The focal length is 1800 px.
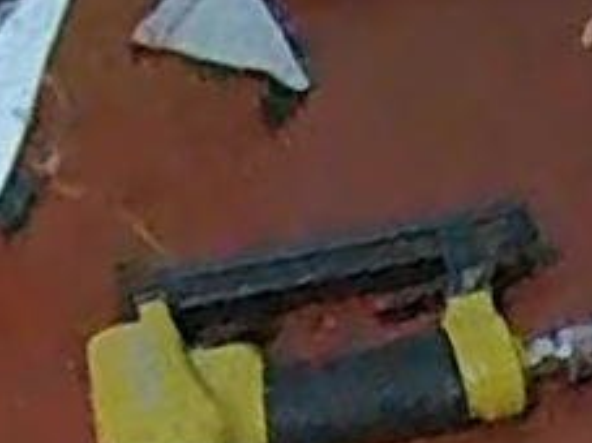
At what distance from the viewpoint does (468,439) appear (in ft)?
2.331

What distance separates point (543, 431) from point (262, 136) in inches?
8.69

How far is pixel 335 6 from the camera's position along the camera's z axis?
2.926ft

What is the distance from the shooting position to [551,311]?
772 millimetres

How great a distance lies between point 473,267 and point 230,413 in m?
0.139

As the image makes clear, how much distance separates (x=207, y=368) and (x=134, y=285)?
0.052 metres

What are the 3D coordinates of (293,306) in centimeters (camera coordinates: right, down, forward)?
(-0.1, 3.5, 74.8)

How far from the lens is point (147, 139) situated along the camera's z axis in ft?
2.776

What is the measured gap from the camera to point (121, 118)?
2.812ft

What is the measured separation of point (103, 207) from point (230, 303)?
0.109 m

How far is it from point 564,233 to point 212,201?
167 mm

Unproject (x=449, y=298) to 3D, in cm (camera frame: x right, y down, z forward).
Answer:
(6.5, 3.2, 75.4)

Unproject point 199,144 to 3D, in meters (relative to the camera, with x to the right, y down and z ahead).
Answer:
(-0.045, -0.036, 0.846)

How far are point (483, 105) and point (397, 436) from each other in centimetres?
22.2

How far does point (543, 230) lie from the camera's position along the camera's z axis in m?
0.776

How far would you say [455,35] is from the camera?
0.890 meters

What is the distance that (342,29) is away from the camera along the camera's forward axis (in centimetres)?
88.4

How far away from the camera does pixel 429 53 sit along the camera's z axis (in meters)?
0.885
